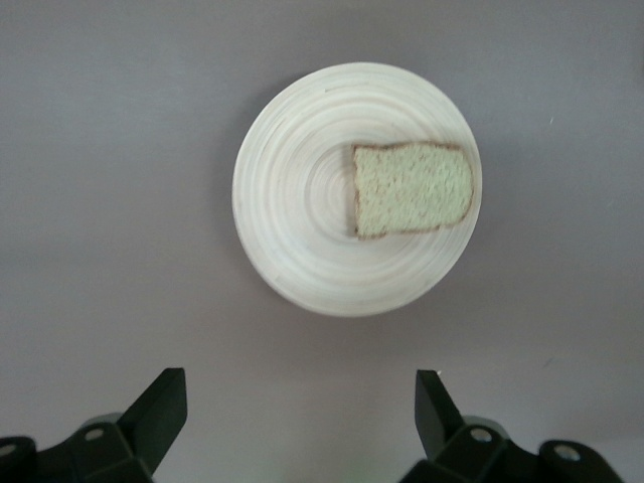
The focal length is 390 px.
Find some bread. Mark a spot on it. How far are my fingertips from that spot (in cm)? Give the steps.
Where the fingertips would meet: at (300, 393), depth ≈ 16.4 cm
Bread: at (415, 186), depth ≈ 47.2 cm
Forward = object depth − fingertip depth = 47.2 − 16.4 = 30.8 cm
Right of the fingertips ≈ 11.9 cm
Down from the fingertips ≈ -13.4 cm
Total distance = √(forward² + right² + down²) = √(30.8² + 11.9² + (-13.4)²) = 35.6 cm
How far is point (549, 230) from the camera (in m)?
0.557
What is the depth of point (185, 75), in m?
0.437
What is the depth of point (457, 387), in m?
0.616
